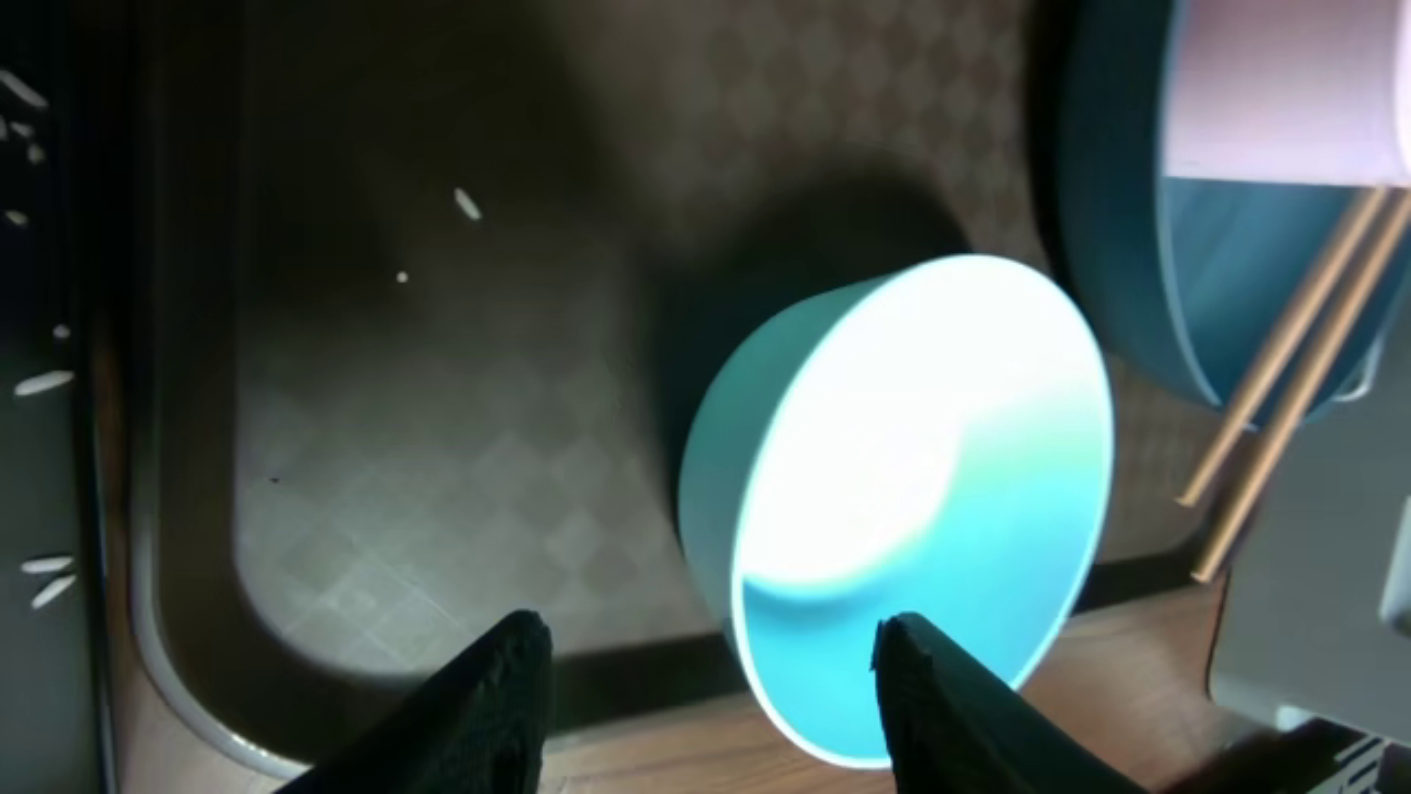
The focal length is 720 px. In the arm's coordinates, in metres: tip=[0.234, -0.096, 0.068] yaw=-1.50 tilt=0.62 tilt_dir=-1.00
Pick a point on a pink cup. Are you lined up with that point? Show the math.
Pink cup: at (1286, 106)
Spot straight below the gripper: (526, 498)
Gap right in the picture ≈ 0.170 m
Gap up in the picture ≈ 0.092 m
Picture right, in the arm's axes = (cos(yaw), sin(yaw)) = (cos(-1.50), sin(-1.50)) = (0.071, -0.997)
Picture up, in the arm's axes = (-sin(yaw), cos(yaw)) = (0.997, 0.071)
Move = gap right × picture right + gap up × picture up = 0.170 × (0.071, -0.997) + 0.092 × (0.997, 0.071) = (0.104, -0.163) m
Target = tip + move = (0.234, -0.096) + (0.104, -0.163) = (0.338, -0.259) m
Length of the move = √(0.104² + (-0.163)²) = 0.193 m
Lined up (within 0.02 m)? 0.193 ≥ 0.02, so no
